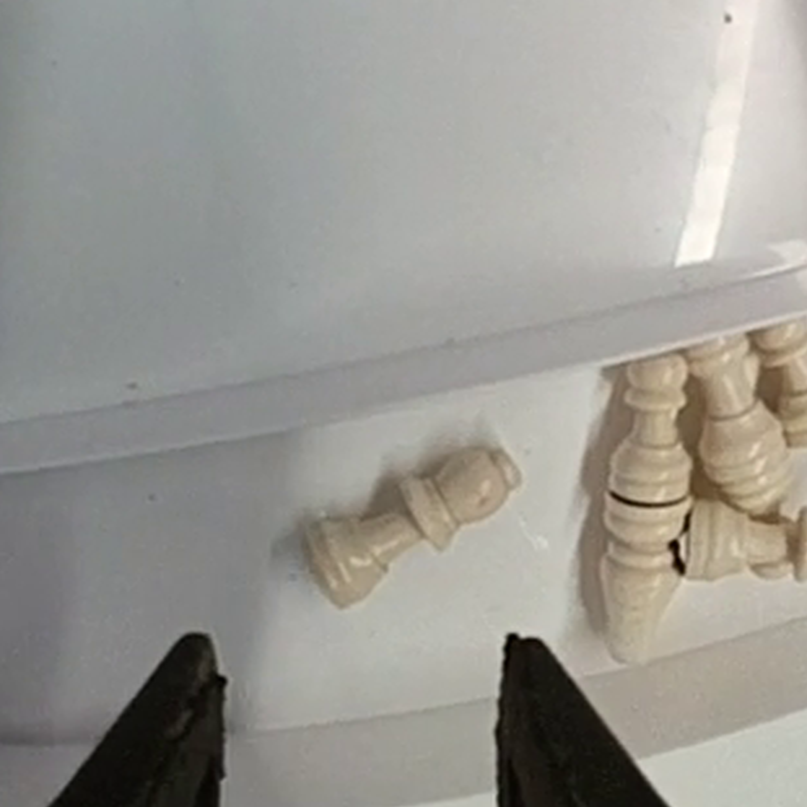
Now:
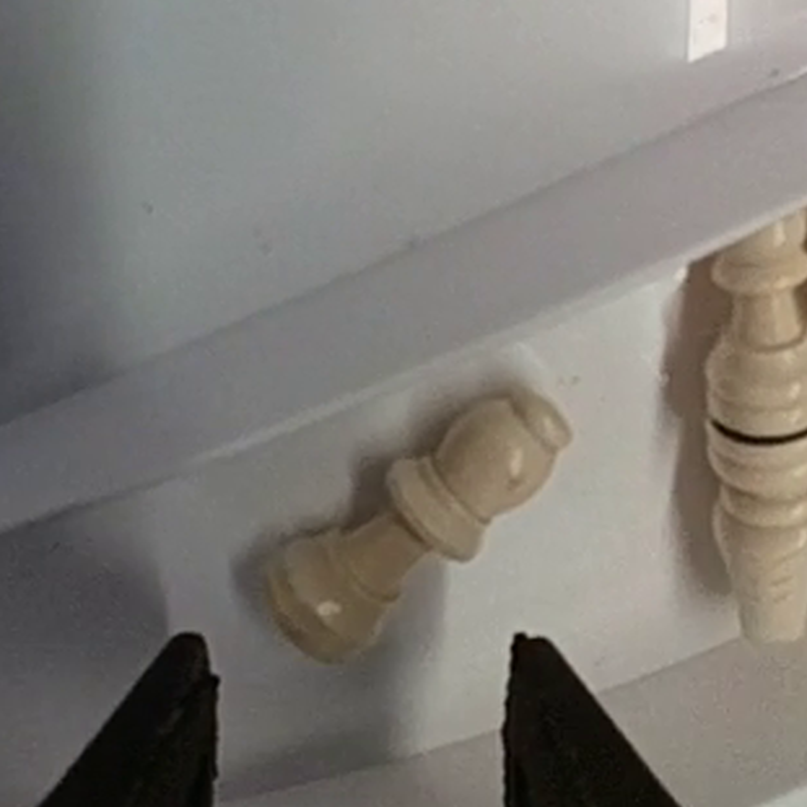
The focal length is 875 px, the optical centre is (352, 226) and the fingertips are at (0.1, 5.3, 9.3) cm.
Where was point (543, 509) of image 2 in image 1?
[494, 534]
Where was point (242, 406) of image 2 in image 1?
[317, 409]
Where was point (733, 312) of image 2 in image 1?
[633, 423]
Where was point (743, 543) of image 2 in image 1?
[617, 578]
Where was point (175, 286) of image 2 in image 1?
[295, 337]
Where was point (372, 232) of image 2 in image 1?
[426, 330]
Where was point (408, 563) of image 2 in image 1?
[406, 546]
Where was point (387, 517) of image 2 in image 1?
[398, 511]
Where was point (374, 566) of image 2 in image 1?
[383, 543]
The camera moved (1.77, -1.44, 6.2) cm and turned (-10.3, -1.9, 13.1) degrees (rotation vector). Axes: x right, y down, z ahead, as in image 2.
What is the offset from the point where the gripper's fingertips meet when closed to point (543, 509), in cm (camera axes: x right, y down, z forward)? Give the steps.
In image 1: (494, 534)
Lens distortion: large, but it has little effect on this depth
Corrected for the turn = (494, 534) rotated by (10.3, 1.9, -13.1) degrees = (564, 327)
Shift in y = 327 - 509 = -182 px
Pixels from centre = 327 - 226 = 101 px
Depth = (focal length × move down - pixels from centre × move ahead) / shift = (875 × (-1.44) - 101 × 6.2) / (-182) = (-1260 - 626.2) / (-182) = -1886.2 / (-182) = 10.4 cm
Right of the camera ≈ 2.4 cm
Down from the camera ≈ 3.6 cm
From the fingertips = (right, down, depth) - fingertips = (2.4, 3.6, 10.4) - (0.1, 5.3, 9.3) = (2.3, -1.7, 1.1) cm
Between the fingers? no
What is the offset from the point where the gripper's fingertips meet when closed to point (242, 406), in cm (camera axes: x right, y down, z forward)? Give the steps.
In image 1: (317, 409)
Lens distortion: small
Corrected for the turn = (317, 409) rotated by (10.3, 1.9, -13.1) degrees = (370, 250)
Shift in y = 250 - 406 = -156 px
Pixels from centre = 250 - 226 = 24 px
Depth = (focal length × move down - pixels from centre × move ahead) / shift = (875 × (-1.44) - 24 × 6.2) / (-156) = (-1260 - 148.8) / (-156) = -1408.8 / (-156) = 9.0 cm
Right of the camera = (x - centre x) × depth / focal length = (242 - 352) × 9.0 / 875 = -1.1 cm
Down from the camera = (y - centre y) × depth / focal length = (406 - 226) × 9.0 / 875 = 1.9 cm
From the fingertips = (right, down, depth) - fingertips = (-1.1, 1.9, 9.0) - (0.1, 5.3, 9.3) = (-1.2, -3.4, -0.3) cm
Between the fingers? no
